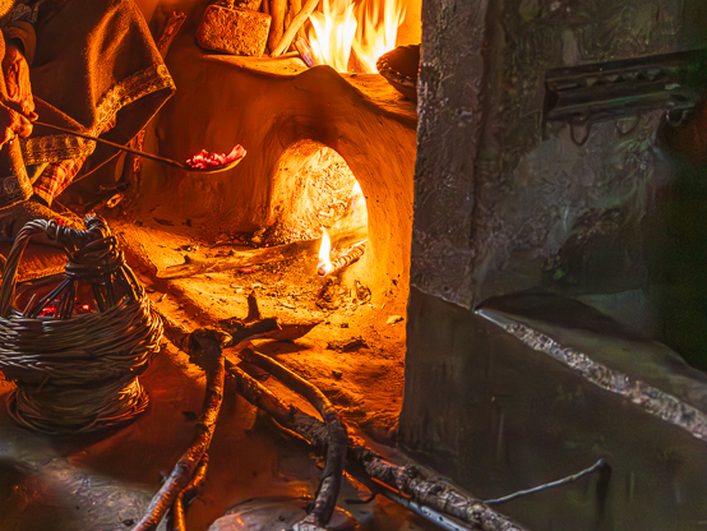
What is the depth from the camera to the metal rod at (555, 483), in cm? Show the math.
Edges: (489, 505), (607, 462)
Physical size across the view ≈ 24.8 cm
Size in the image = √((607 - 489)² + (505 - 462)²) = 126 px
Focal length ≈ 1230 px
Distance = focal length × physical size / size in the image = 1230 × 24.8 / 126 = 242.1 cm
